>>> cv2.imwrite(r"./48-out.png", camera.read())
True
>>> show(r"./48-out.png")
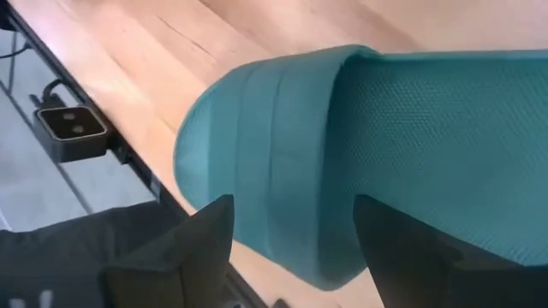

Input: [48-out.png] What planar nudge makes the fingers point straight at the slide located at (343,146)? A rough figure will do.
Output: Right: 21 mm / up: 18 mm.
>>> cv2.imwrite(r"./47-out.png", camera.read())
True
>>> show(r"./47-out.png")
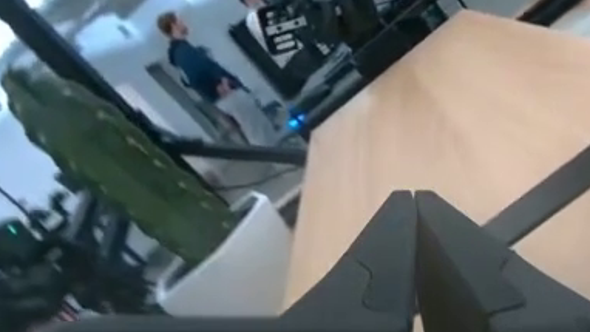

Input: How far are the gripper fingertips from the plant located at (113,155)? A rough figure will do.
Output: Approx. 407 mm.
